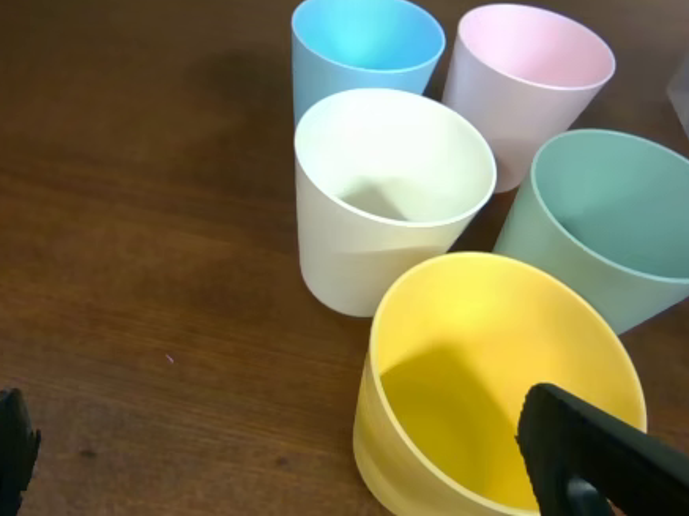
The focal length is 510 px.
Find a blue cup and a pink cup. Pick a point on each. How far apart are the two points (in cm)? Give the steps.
Blue cup: at (366, 37), depth ≈ 28.5 cm
Pink cup: at (530, 67), depth ≈ 28.8 cm
Offset across the image ≈ 9.5 cm
Depth offset = 28.8 − 28.5 = 0.3 cm
Distance = √(offset across the image² + depth offset²) = √(9.5² + 0.3²) = 9.5 cm
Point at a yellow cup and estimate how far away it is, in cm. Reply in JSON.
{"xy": [486, 329], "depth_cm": 18.4}
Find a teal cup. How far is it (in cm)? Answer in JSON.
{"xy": [625, 223], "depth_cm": 23.0}
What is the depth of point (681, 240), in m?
0.206
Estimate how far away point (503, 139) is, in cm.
25.9
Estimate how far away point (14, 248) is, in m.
0.260
